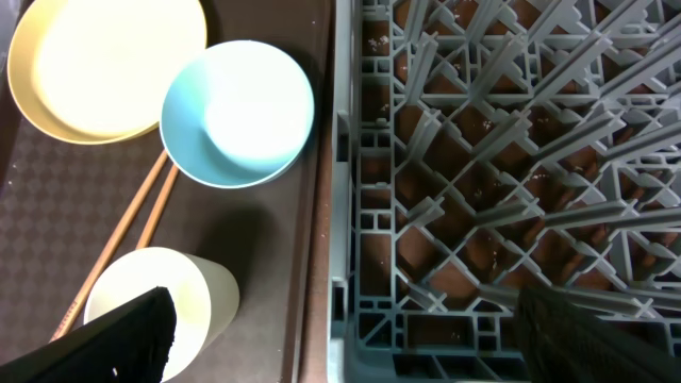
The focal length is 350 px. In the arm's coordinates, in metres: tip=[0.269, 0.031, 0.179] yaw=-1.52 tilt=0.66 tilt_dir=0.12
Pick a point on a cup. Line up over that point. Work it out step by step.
Cup: pixel (199, 282)
Where the gripper would land: (348, 294)
Error right in the image ~ -0.086 m
Error up in the image ~ 0.005 m
Image right, in the arm's axes = (cos(yaw), sin(yaw)) = (cos(-1.52), sin(-1.52)) = (0.051, -0.999)
Image up, in the arm's axes = (-sin(yaw), cos(yaw)) = (0.999, 0.051)
Move = error right * image right + error up * image up = -0.086 * (0.051, -0.999) + 0.005 * (0.999, 0.051) = (0.001, 0.086) m
New position = tip + move = (0.269, 0.031) + (0.001, 0.086) = (0.270, 0.117) m
Length of the move = sqrt(0.001**2 + 0.086**2) = 0.086 m
Lined up to begin with (within 0.02 m)? 0.086 >= 0.02, so no
